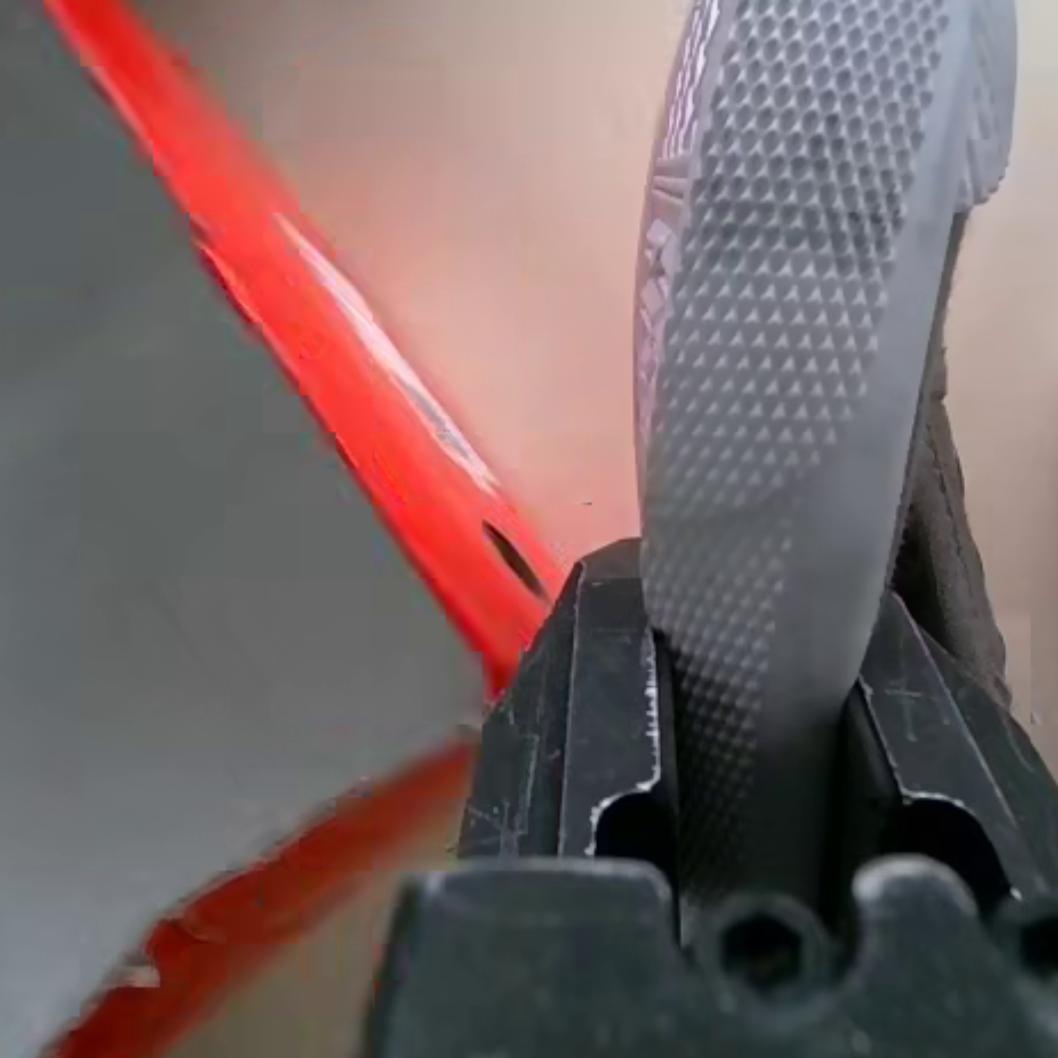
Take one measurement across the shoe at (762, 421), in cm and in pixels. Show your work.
True size: about 2.0 cm
Edges: (637, 391), (908, 456)
Size in pixels = sqrt((908 - 637)^2 + (456 - 391)^2) = 279 px
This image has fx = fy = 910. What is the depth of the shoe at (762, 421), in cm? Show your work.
Distance = focal length * true size / size in pixels = 910 * 2.0 / 279 = 6.5 cm
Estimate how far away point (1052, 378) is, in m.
0.20
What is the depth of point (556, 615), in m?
0.07
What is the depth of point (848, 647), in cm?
6.6
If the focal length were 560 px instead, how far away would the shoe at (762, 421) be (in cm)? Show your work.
Distance = focal length * true size / size in pixels = 560 * 2.0 / 279 = 4.0 cm
